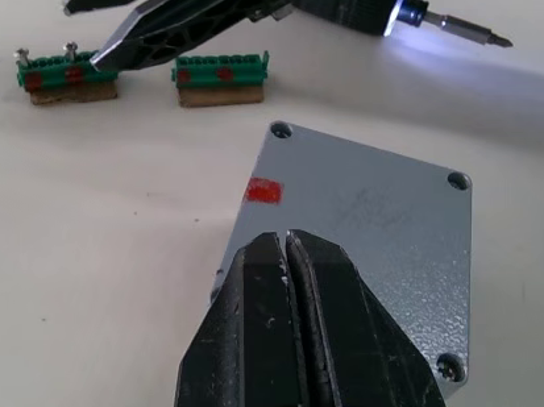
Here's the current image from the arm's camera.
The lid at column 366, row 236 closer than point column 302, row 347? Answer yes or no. No
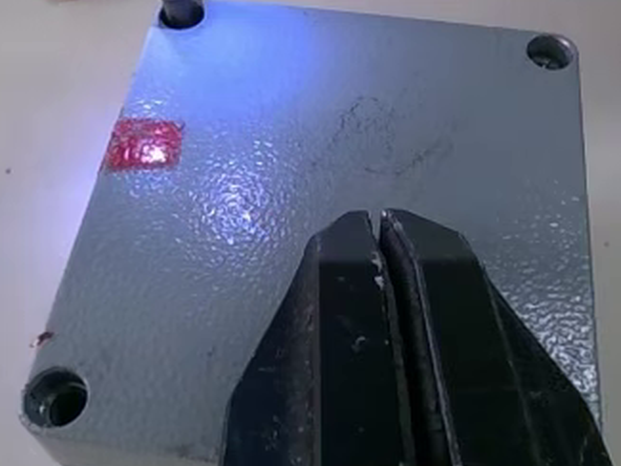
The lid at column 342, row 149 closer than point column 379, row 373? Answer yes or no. No
